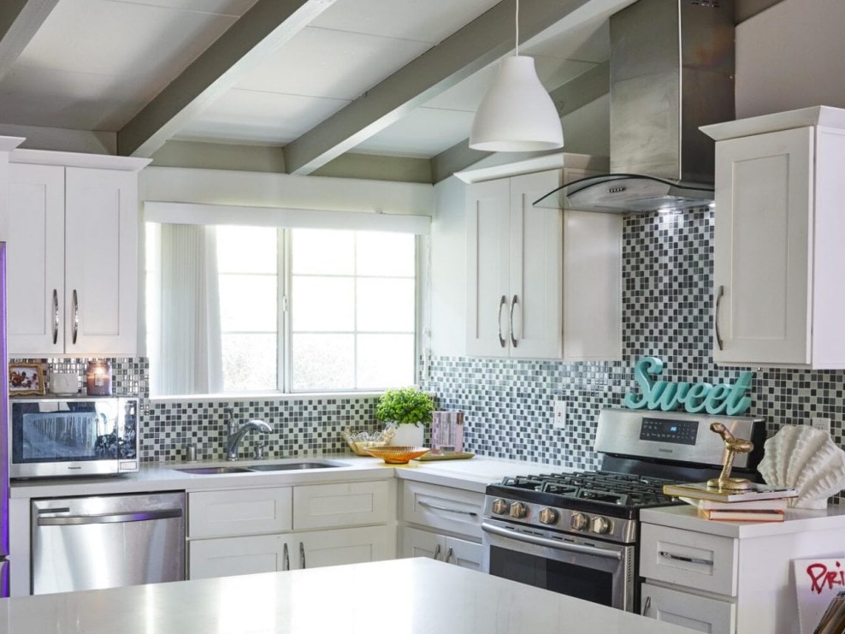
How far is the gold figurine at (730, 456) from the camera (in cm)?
395.5
